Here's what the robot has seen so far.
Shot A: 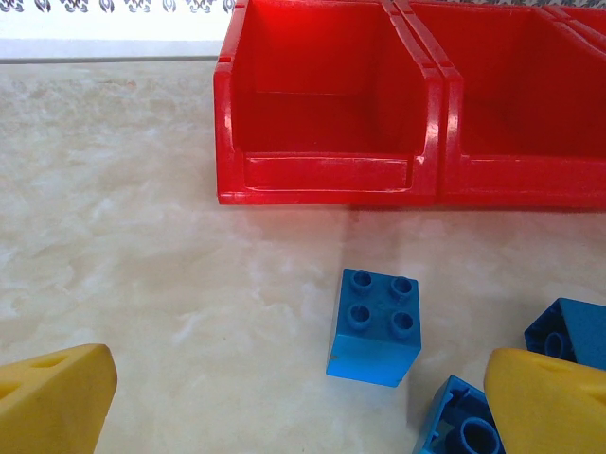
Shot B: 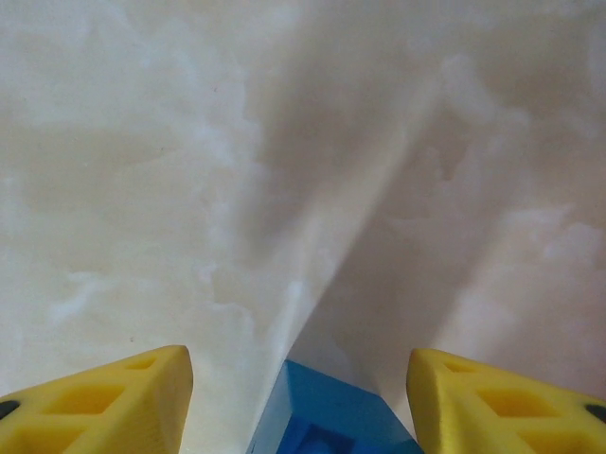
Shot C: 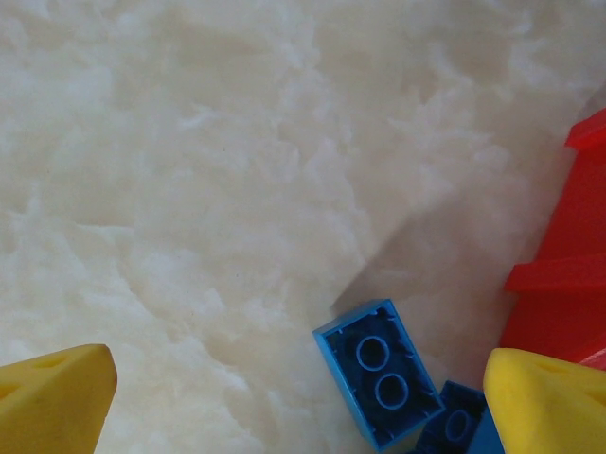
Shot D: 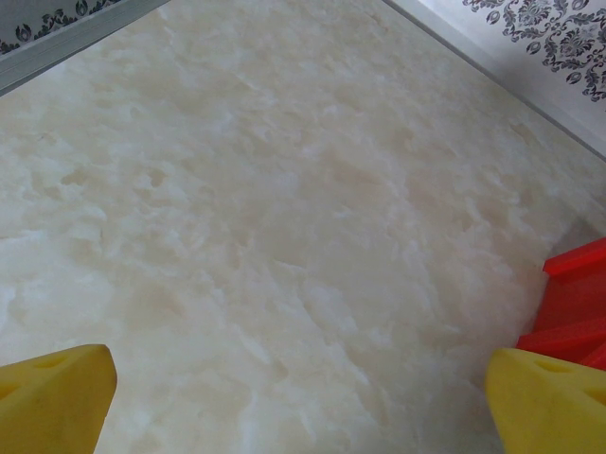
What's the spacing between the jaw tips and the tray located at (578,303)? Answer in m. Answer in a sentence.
The tray located at (578,303) lies roughly 0.277 m from the fingertips.
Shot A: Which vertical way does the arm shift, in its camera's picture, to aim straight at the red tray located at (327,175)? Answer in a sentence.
In the wrist camera image, pointing straight at the red tray located at (327,175) requires the gripper to move up.
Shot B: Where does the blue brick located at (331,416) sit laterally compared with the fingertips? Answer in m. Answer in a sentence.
The off-center distance of the blue brick located at (331,416) from the gripper centerline is 0.007 m right.
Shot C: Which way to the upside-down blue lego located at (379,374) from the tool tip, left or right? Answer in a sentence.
In the photo, the upside-down blue lego located at (379,374) is found to the right of the gripper.
